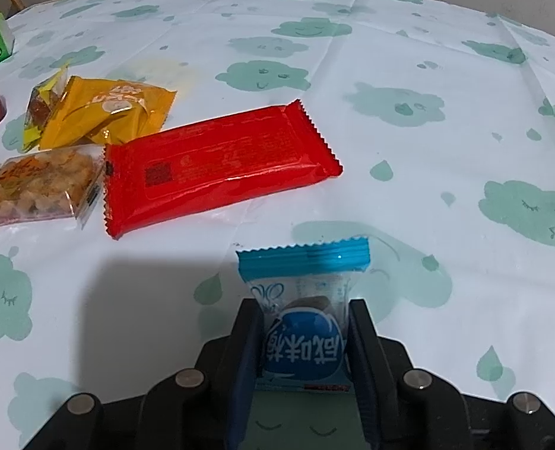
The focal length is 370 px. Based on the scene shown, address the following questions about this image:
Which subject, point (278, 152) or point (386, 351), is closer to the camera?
point (386, 351)

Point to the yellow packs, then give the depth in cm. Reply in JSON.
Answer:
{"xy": [101, 112], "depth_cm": 18.7}

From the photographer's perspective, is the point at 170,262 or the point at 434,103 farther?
the point at 434,103

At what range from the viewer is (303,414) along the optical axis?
0.109 m

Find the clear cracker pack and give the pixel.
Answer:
(36, 189)

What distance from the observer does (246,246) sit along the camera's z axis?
152 mm

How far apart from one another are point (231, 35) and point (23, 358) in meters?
0.289

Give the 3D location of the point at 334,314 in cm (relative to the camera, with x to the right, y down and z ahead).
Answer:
(1.7, 2.7, 10.5)

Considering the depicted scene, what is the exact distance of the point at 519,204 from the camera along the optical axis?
0.519ft

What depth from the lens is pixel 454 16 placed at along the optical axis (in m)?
0.334

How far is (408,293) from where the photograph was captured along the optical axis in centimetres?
13.4

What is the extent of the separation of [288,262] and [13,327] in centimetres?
13.0

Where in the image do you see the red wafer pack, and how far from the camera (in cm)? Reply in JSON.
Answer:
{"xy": [220, 165], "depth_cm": 16.4}

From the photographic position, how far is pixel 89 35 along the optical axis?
13.34 inches

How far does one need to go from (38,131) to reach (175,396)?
21.8cm

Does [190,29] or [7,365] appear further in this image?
[190,29]

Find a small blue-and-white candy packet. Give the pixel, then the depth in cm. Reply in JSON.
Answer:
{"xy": [303, 308], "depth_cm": 10.5}

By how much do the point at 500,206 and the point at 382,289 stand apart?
8.2cm

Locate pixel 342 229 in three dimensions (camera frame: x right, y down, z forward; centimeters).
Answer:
(2.8, 0.2, 15.5)

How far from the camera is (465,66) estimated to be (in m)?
0.250

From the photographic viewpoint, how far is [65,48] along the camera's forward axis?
12.72 inches
